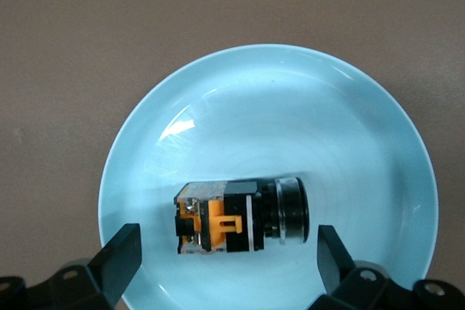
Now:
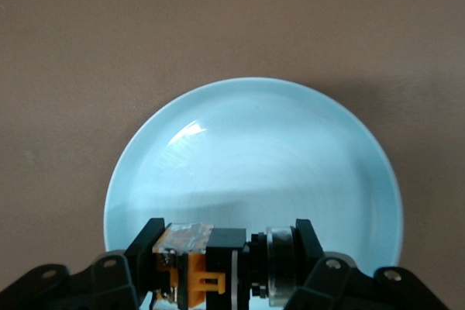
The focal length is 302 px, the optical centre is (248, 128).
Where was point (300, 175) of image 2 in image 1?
[323, 163]
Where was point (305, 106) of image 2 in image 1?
[331, 80]
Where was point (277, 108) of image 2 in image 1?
[296, 82]
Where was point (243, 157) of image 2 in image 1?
[256, 142]
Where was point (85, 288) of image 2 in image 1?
on the gripper
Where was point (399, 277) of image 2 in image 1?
on the gripper
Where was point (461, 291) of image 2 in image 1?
out of view
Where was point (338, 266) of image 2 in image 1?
on the gripper
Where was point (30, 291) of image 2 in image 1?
on the gripper
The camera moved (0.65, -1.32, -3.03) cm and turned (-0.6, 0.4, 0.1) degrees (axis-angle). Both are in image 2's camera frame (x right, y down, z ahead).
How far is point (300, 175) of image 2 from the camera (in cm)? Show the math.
Match in image 1: (323, 163)
Lens distortion: small
Without the rotation = (323, 163) rotated by (0.6, -0.4, -0.1) degrees = (321, 160)
Parallax in x = 321 - 300 = 21 px
Pixels from centre = 321 - 248 = 73 px
Depth = (focal length · move right - pixels from centre · move ahead) / parallax = (302 · 0.65 - 73 · (-3.03)) / 21 = (196.3 - (-221.19)) / 21 = 417.49 / 21 = 19.9 cm
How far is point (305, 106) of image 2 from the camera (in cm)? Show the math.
Match in image 1: (331, 80)
Lens distortion: small
Without the rotation = (331, 80) rotated by (0.6, -0.4, -0.1) degrees = (329, 77)
Parallax in y = 77 - 106 = -29 px
Pixels from centre = 77 - 128 = -51 px
Depth = (focal length · move down - pixels from centre · move ahead) / parallax = (302 · (-1.32) - (-51) · (-3.03)) / (-29) = (-398.64 - 154.53) / (-29) = -553.17 / (-29) = 19.1 cm
